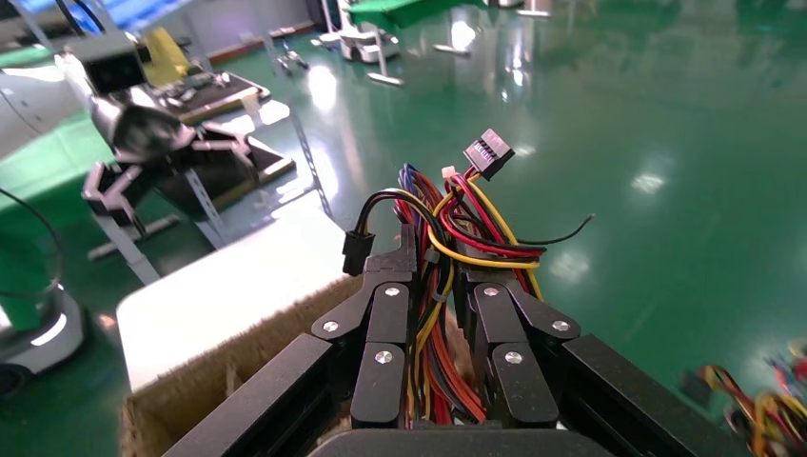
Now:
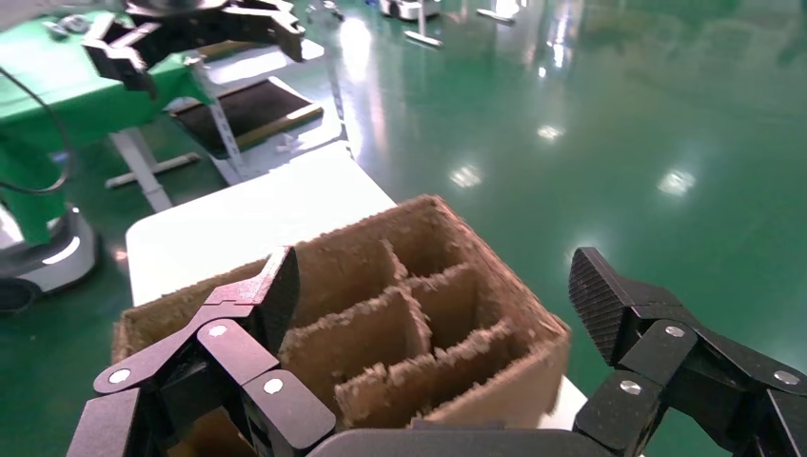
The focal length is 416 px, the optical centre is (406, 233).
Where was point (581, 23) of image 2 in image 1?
[535, 46]
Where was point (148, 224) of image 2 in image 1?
[138, 302]
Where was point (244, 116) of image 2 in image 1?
[218, 175]
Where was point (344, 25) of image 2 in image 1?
[310, 73]
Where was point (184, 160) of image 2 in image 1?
[165, 223]
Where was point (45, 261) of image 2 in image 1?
[33, 342]
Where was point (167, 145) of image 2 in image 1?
[145, 207]
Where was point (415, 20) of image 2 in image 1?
[376, 62]
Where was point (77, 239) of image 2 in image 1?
[64, 316]
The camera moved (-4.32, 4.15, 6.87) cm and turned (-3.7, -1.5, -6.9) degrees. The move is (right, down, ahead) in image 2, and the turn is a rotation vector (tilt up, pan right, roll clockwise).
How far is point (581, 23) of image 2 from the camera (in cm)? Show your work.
Same point in image 1: (535, 46)
Lens distortion: small
Corrected for the turn = (535, 46) rotated by (3.7, 1.5, 6.9) degrees = (575, 29)
Shift in x = 575 - 581 = -6 px, too small to triangulate
Depth by eye ≈ 404.9 cm
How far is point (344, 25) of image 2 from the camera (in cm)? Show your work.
Same point in image 1: (310, 73)
Lens distortion: small
Corrected for the turn = (310, 73) rotated by (3.7, 1.5, 6.9) degrees = (341, 32)
Shift in y = 32 - 25 = 7 px, too small to triangulate
Depth by eye ≈ 458.8 cm
